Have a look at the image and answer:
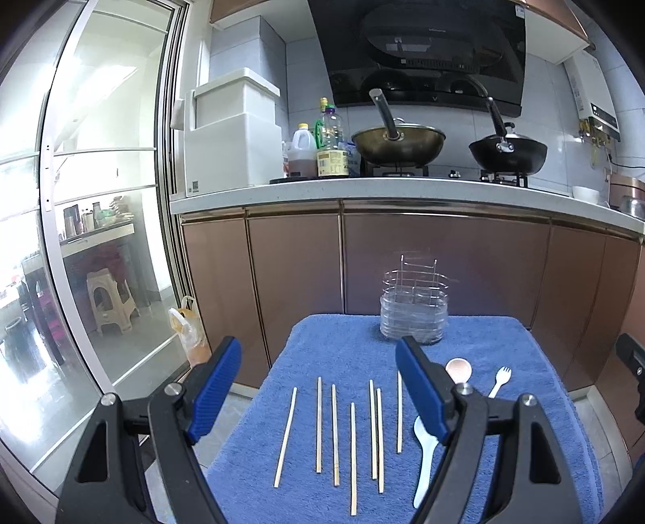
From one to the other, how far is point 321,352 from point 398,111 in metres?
1.024

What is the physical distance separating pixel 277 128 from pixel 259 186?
251mm

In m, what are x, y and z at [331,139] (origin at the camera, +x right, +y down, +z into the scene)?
(0.038, -0.429, 0.725)

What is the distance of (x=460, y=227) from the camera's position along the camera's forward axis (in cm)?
49.3

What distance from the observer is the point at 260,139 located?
0.615 m

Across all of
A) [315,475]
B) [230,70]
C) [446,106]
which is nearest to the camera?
[315,475]

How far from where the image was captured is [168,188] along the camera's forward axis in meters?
0.834

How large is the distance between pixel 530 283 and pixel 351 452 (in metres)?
0.592

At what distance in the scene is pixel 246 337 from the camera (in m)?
0.770

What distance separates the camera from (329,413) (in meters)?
0.337

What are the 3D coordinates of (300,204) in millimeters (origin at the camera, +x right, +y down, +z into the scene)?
(-46, -159, 580)

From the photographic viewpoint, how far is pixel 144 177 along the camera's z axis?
0.755m

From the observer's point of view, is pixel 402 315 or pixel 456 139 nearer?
pixel 402 315

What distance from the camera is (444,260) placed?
52.9cm

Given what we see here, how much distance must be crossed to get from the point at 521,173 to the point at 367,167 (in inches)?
22.52

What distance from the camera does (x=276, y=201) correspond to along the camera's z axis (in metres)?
0.586

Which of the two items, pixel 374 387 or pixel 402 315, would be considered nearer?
pixel 374 387
